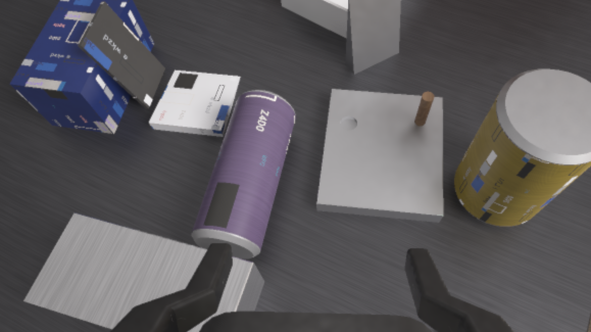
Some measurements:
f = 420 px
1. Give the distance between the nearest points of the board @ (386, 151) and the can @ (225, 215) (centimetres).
approx. 2.9 centimeters
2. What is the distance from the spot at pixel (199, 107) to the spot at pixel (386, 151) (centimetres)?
approx. 18.1 centimeters
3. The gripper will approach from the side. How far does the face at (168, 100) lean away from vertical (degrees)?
approx. 82 deg
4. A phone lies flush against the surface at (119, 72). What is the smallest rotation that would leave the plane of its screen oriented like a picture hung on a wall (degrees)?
approx. 18 deg
